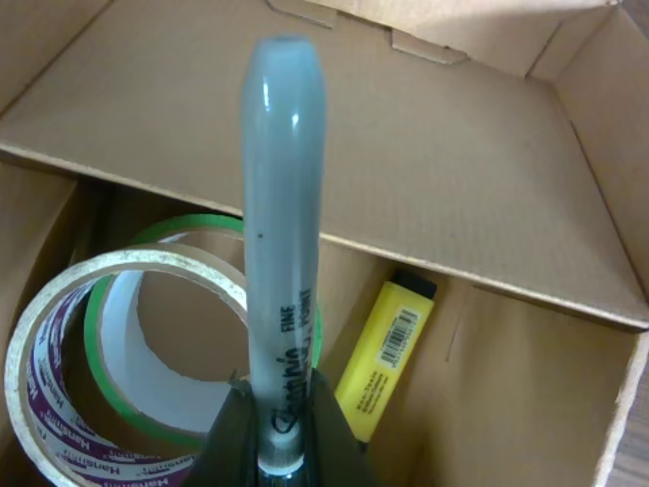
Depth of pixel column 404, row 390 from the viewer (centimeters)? Around 23.1 centimeters.
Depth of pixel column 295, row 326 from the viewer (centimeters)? Around 6.9 centimeters.
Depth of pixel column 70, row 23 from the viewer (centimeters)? Around 12.9 centimeters.
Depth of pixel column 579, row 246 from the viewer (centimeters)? Around 14.9 centimeters.
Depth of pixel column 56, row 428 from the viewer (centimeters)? Around 14.0 centimeters.
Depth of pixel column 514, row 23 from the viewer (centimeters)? Around 19.5 centimeters.
